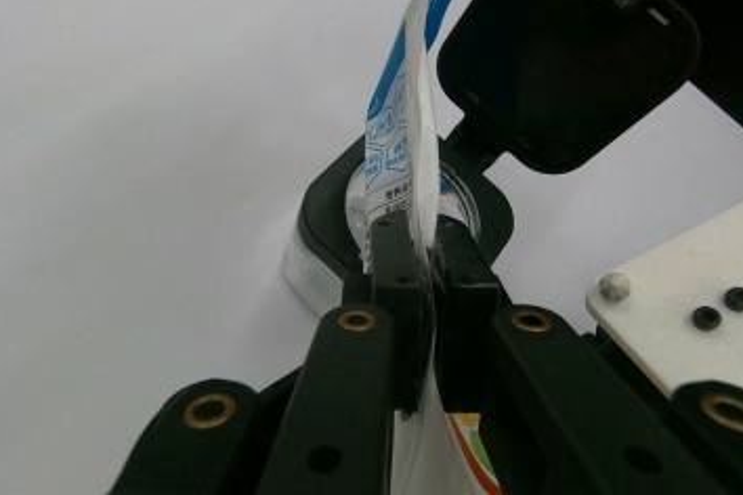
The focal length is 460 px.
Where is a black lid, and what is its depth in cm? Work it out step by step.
Location: (563, 61)
Edge pixels: (441, 82), (683, 82)
Apparent size = 683 - 441 = 242 px
Physical size ~ 8.5 cm
Depth = focal length * physical size / apparent size = 460 * 8.5 / 242 = 16.2 cm
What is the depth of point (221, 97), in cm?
26.6
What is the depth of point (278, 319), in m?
0.23
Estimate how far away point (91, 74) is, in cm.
25.0
